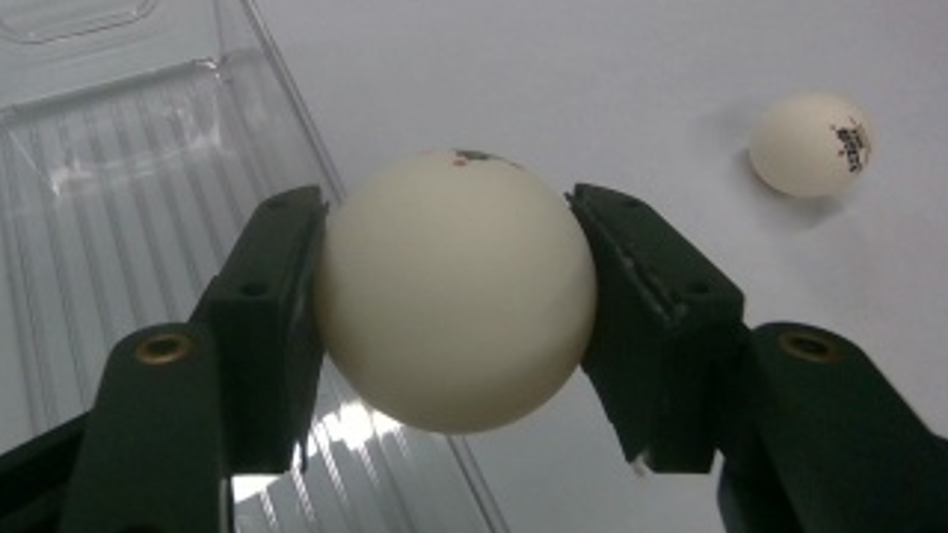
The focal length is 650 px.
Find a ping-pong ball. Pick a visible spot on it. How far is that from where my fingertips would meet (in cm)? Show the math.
Where the fingertips would meet: at (440, 241), depth ≈ 11.4 cm
Ping-pong ball: at (810, 146), depth ≈ 22.8 cm
Ahead = object depth - fingertip depth = 22.8 - 11.4 = 11.4 cm
Right of the fingertips ≈ 14.2 cm
Down from the fingertips ≈ -2.6 cm
Distance = √(ahead² + right² + down²) = √(11.4² + 14.2² + (-2.6)²) = 18.4 cm
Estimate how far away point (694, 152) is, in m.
0.263
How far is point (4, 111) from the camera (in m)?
0.245
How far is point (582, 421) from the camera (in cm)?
20.1
